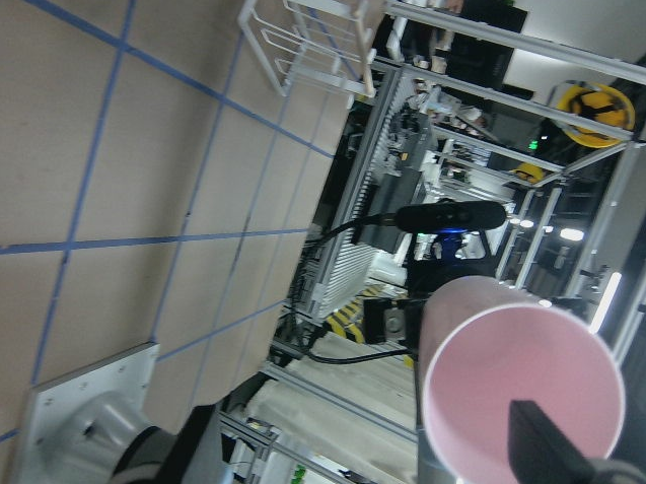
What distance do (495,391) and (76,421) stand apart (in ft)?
1.648

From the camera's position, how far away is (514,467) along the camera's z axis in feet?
0.466

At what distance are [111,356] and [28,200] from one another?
0.792 ft

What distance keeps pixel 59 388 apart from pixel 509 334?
48.2 centimetres

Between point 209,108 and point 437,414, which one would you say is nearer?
point 437,414

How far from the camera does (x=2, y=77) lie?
363 millimetres

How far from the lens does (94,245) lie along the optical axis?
48.8 centimetres

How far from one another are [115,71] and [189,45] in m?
0.092

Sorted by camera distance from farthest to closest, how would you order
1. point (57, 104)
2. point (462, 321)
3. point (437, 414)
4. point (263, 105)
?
point (263, 105) > point (57, 104) > point (437, 414) > point (462, 321)

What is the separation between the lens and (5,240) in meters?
0.412

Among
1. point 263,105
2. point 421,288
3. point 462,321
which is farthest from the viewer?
point 263,105

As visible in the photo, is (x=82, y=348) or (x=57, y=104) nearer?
(x=57, y=104)

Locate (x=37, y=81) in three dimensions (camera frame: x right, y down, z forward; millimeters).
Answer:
(-234, -131, 384)

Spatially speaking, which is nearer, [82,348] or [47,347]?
[47,347]

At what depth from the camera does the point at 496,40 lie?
0.999 meters

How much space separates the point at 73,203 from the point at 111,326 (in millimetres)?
170

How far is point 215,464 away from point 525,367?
0.192m

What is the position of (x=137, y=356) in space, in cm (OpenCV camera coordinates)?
(-24.3, 15.0, 61.7)

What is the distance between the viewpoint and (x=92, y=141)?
443mm

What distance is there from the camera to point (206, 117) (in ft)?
1.821

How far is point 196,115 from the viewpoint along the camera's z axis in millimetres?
541

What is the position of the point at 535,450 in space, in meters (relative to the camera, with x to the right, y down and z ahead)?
(0.058, 0.056, 0.126)

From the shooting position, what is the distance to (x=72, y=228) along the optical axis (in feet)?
1.510
